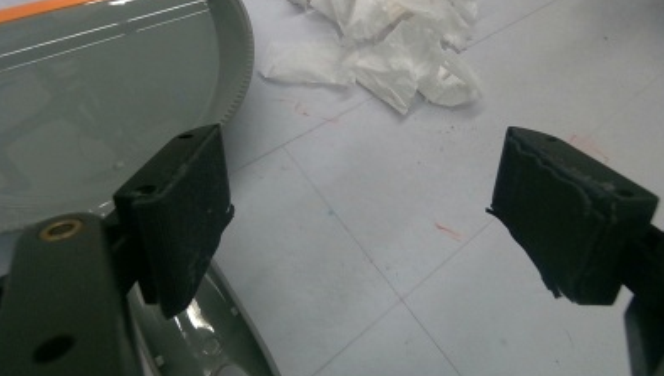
<question>In the actual world, the dustpan seen at x=91, y=107 is how far from the spot at x=354, y=17? Tell me briefly.</question>
<answer>Straight line: 14cm.</answer>
<question>Tell me how far into the scene the spot at x=354, y=17 sits, measured from the camera. Tell me briefly.</question>
<answer>Estimated at 20cm.</answer>
<question>Depth reading at the dustpan seen at x=91, y=107? Tell me briefly.</question>
<answer>Estimated at 17cm.</answer>
<question>From where this photo was taken, how far away is the spot at x=339, y=238? Tell me briefly.</question>
<answer>Around 16cm.</answer>
<question>Find the depth of the spot at x=477, y=204. Tell me briefly.</question>
<answer>Estimated at 18cm.</answer>
